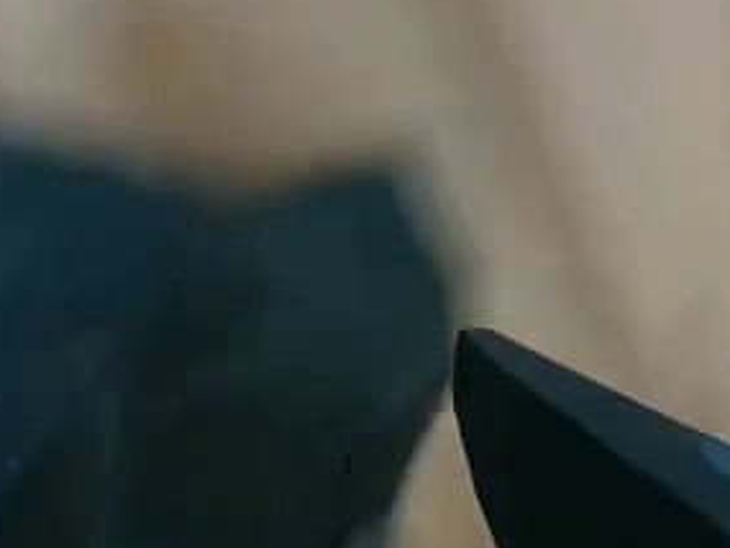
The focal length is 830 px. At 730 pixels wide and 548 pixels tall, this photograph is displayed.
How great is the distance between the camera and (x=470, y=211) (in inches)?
9.64

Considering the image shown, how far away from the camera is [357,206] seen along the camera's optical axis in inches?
9.61

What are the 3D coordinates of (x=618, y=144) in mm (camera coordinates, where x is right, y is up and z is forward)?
(68, 36, 240)

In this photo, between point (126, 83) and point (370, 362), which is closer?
point (126, 83)

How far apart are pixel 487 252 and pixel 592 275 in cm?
3.1

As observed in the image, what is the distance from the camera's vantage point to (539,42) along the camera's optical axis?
22.6 centimetres

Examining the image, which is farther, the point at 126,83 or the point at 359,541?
the point at 359,541

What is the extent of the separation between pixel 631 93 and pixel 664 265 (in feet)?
0.176

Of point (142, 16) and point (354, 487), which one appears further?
point (354, 487)

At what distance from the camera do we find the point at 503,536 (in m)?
0.099

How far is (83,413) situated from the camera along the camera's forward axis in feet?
0.264

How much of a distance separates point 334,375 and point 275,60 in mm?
104

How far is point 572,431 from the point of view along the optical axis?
0.274 feet

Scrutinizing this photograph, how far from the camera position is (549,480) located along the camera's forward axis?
0.088 meters

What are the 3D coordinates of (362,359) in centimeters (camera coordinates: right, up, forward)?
(-0.2, -2.7, 26.9)

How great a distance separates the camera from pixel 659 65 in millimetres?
233

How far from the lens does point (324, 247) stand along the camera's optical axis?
250 mm

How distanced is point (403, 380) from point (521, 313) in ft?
0.142

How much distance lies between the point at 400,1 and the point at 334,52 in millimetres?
21

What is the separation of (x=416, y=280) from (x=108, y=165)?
0.318 feet

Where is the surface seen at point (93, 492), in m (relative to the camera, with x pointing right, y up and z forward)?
(-0.030, -0.024, 0.089)
